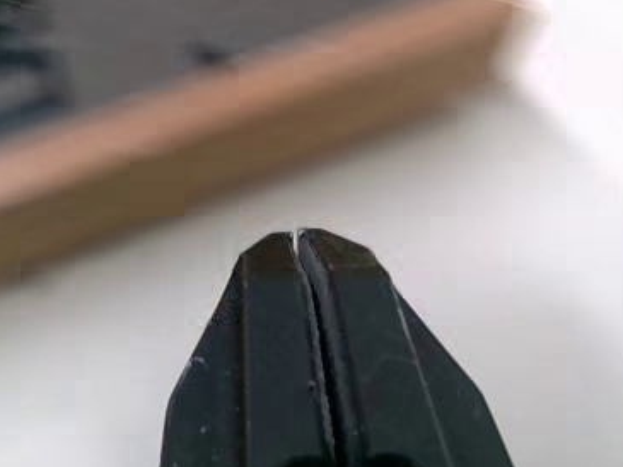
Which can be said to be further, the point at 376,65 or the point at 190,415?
the point at 376,65

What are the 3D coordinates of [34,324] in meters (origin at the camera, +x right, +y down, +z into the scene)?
(-0.045, 0.015, 0.107)

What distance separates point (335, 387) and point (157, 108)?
60mm

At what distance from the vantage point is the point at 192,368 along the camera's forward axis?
6.8 centimetres

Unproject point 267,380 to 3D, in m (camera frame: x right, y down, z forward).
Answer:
(-0.004, 0.014, 0.065)

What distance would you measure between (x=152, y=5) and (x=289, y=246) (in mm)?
61

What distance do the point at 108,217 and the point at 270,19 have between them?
0.045 meters

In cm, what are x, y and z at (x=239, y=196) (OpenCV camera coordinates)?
(-1.3, -0.7, 11.9)

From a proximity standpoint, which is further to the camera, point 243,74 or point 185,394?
point 243,74

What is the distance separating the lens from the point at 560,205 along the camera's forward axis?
121mm

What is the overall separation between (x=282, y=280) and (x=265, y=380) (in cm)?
1.4

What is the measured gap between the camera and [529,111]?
0.128 m

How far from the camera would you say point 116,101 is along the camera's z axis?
0.109 metres

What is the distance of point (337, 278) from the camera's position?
7.6 centimetres

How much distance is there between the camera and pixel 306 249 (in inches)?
3.27

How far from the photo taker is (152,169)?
0.108 meters

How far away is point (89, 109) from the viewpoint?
4.24 inches

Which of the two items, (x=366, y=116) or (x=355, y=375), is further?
(x=366, y=116)

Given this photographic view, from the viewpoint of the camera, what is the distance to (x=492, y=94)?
0.129 metres
